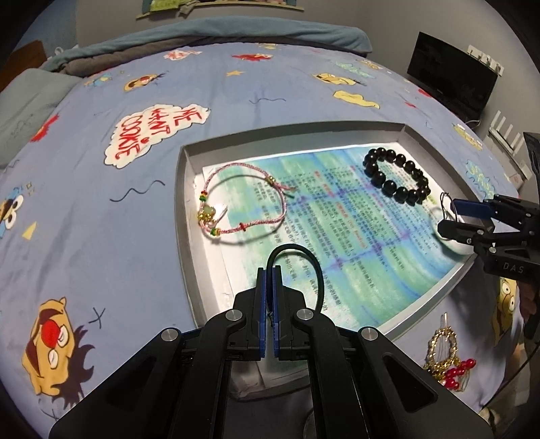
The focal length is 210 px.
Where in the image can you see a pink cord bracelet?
[243,203]

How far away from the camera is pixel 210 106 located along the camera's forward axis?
0.269 metres

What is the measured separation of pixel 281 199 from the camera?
174 mm

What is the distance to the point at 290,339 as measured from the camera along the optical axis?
0.220 feet

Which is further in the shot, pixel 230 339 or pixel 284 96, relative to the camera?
pixel 284 96

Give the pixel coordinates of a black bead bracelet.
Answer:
(397, 181)

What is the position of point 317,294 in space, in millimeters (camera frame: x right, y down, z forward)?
(31, 47, 129)

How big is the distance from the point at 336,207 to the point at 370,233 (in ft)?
0.122

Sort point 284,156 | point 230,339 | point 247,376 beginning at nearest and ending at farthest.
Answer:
point 230,339, point 247,376, point 284,156

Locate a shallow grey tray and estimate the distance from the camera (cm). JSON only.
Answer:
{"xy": [184, 216], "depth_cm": 13.2}

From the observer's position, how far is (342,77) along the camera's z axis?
431mm

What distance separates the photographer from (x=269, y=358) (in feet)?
0.333

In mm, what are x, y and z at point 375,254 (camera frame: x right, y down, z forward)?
(83, 24, 149)

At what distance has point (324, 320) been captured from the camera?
72 millimetres

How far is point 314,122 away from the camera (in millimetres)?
193

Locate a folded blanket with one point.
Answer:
(209, 34)

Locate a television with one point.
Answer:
[449,79]

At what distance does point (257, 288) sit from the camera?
3.82 inches

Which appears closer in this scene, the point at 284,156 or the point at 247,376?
the point at 247,376

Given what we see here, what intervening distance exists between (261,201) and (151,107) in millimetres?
278

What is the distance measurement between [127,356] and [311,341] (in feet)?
0.388

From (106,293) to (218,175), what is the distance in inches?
5.53
